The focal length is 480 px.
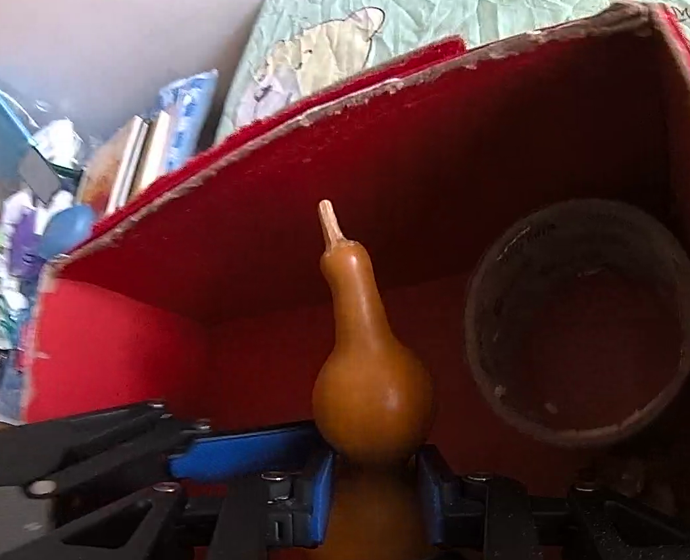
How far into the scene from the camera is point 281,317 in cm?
22.9

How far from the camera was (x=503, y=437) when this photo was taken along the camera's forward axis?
16.2 cm

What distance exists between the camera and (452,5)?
277 mm

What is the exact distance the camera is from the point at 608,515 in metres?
0.069

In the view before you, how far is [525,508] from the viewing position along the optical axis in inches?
2.92

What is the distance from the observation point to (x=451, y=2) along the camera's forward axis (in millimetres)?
279

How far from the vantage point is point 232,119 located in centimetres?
38.4

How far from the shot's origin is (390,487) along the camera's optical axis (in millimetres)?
108

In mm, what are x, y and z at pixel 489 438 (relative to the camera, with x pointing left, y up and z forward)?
(-52, -56, 165)

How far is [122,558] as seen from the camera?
5.8 centimetres
